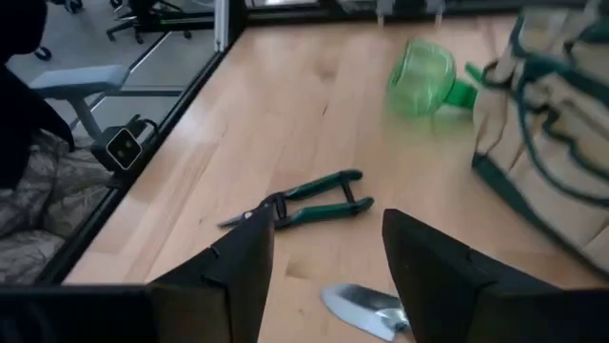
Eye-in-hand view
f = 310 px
Centering the claw on the trowel means moving it four centimetres to the right and fourteen centimetres down.
The lateral shift required before the jaws line up with the bag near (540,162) is eighteen centimetres to the right.
Depth-wise, along the approach, the trowel lies in front of the fingers by ten centimetres.
The axial distance from the jaws to the bag is fourteen centimetres.
